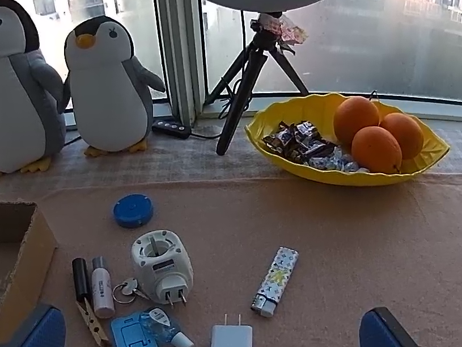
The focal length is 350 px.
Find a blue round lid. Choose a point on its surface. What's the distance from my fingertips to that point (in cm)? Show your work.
Where the fingertips would meet: at (214, 303), depth ≈ 12.9 cm
Blue round lid: at (133, 210), depth ≈ 42.1 cm
Ahead = object depth − fingertip depth = 42.1 − 12.9 = 29.2 cm
Right of the fingertips ≈ -9.6 cm
Down from the fingertips ≈ -3.2 cm
Distance = √(ahead² + right² + down²) = √(29.2² + (-9.6)² + (-3.2)²) = 30.9 cm
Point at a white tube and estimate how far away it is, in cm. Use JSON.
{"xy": [102, 285], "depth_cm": 33.5}
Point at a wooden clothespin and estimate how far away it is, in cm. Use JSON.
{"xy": [93, 323], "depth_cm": 31.0}
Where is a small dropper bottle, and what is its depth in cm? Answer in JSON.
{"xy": [167, 326], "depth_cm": 30.0}
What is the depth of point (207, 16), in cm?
50.6
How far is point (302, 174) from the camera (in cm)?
42.3
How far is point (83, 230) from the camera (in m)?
0.42
